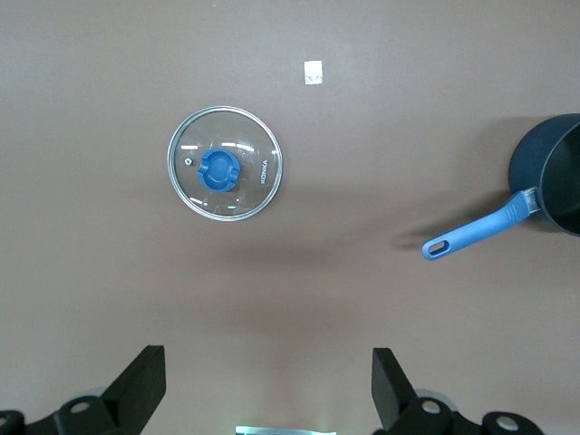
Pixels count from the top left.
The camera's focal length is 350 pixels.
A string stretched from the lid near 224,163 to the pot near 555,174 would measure 491 mm.
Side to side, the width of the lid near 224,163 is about 168 mm.
